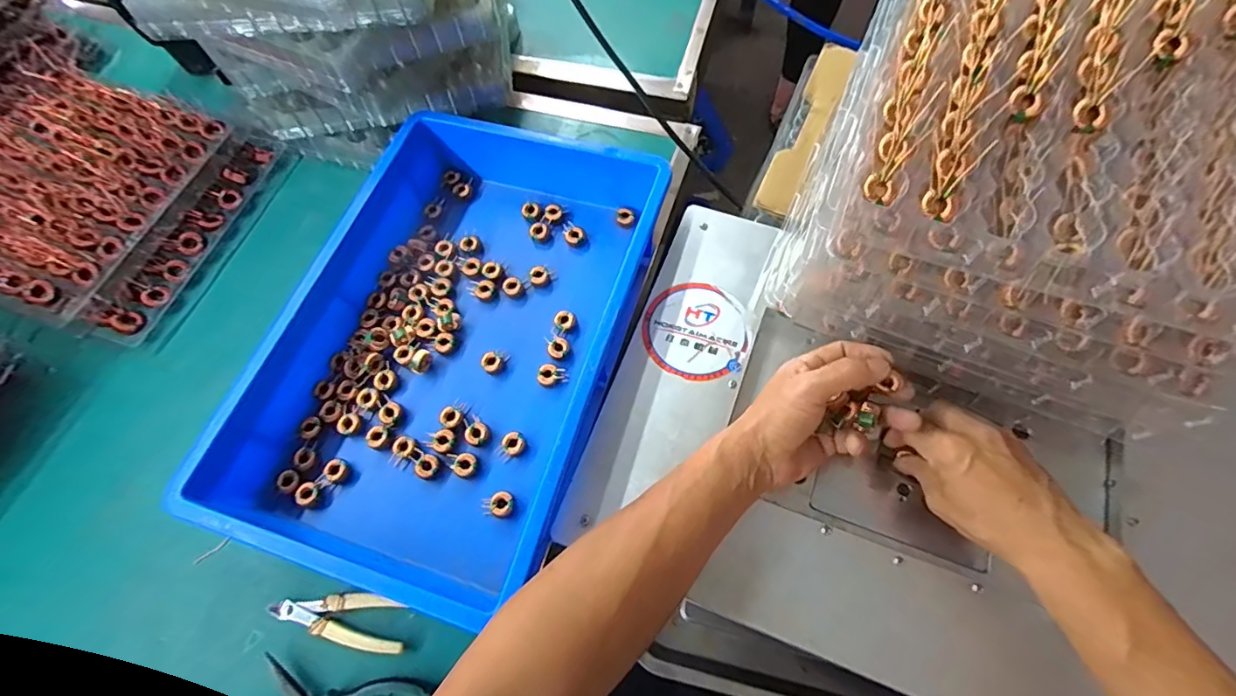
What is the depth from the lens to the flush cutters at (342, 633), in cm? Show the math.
Opposite edges: (269, 610), (404, 644)
Real size across the view ≈ 11.4 cm
Size in pixels = √((404 - 269)² + (644 - 610)²) = 139 px
Focal length ≈ 520 px
Depth = focal length × real size / size in pixels = 520 × 11.4 / 139 = 42.6 cm
